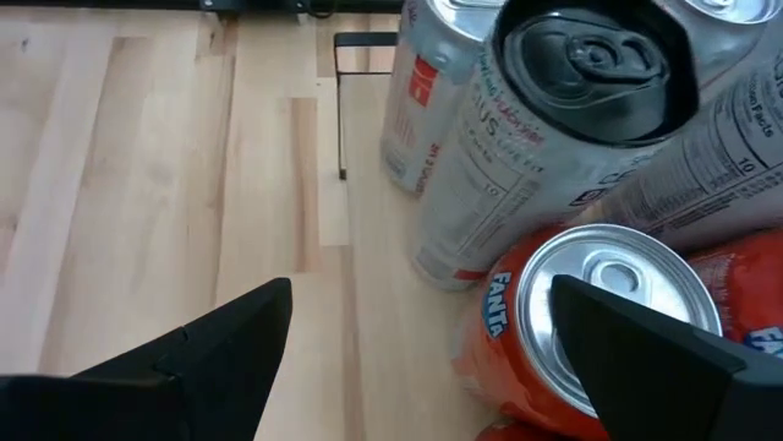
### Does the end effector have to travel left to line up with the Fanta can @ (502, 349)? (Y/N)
N.

